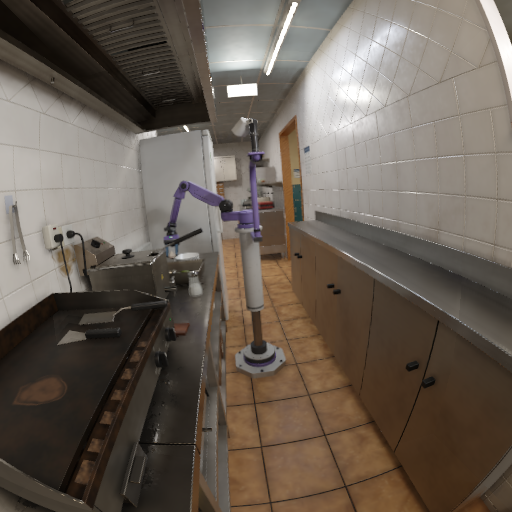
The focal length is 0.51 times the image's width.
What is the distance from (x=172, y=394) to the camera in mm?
577

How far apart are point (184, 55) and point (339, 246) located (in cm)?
138.0

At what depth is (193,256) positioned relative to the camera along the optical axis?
1848 millimetres

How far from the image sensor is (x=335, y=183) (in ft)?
6.78

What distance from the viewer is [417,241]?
1104mm

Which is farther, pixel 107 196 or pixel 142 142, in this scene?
pixel 142 142

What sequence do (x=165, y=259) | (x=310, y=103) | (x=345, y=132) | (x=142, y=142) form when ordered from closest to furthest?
(x=165, y=259)
(x=345, y=132)
(x=142, y=142)
(x=310, y=103)

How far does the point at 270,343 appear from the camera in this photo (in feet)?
6.70

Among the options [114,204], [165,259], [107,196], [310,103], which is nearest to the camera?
[165,259]

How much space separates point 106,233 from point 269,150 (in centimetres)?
429.0

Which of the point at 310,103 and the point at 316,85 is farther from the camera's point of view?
the point at 310,103

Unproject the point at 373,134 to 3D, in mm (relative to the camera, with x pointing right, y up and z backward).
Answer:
(708, 732, -1357)

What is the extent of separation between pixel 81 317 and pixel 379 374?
1.23m

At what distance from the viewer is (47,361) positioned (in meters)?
0.48

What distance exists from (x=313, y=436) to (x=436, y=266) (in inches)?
40.40

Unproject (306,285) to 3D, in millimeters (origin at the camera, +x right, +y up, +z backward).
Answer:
(434, -254, -2220)

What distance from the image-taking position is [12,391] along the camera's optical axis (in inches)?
13.63

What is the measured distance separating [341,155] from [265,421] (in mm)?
1900

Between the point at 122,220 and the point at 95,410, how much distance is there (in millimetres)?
1469

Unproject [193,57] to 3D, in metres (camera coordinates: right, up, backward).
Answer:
(-0.338, 1.075, -1.110)

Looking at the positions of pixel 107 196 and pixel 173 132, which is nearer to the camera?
pixel 107 196

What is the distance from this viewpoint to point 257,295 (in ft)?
5.32

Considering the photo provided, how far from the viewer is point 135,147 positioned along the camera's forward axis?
1861 millimetres
